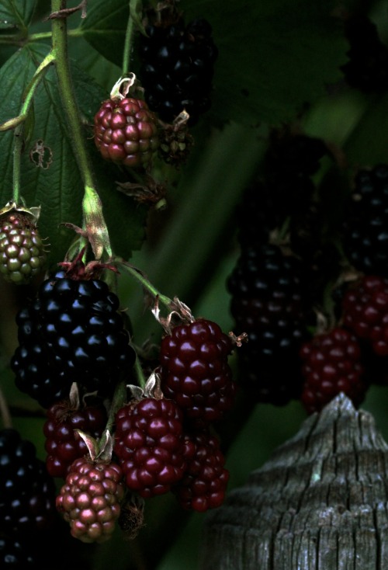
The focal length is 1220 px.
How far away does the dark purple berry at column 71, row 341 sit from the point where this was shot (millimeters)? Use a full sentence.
Along the camera's viewing axis, the dark purple berry at column 71, row 341 is 212 millimeters out.

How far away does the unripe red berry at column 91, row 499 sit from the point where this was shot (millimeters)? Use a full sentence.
Along the camera's viewing axis, the unripe red berry at column 91, row 499 is 209 millimeters out.

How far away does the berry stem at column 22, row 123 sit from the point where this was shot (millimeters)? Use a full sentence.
Along the camera's viewing axis, the berry stem at column 22, row 123 is 224 millimeters out.

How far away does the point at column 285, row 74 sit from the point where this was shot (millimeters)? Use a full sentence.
Along the camera's viewing axis, the point at column 285, row 74 is 295 millimeters out.

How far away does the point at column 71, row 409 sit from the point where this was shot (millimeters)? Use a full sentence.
Along the camera's viewing axis, the point at column 71, row 409 is 224 millimeters out.

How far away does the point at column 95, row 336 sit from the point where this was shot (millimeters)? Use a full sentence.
Along the camera's viewing axis, the point at column 95, row 336 is 211 millimeters out.

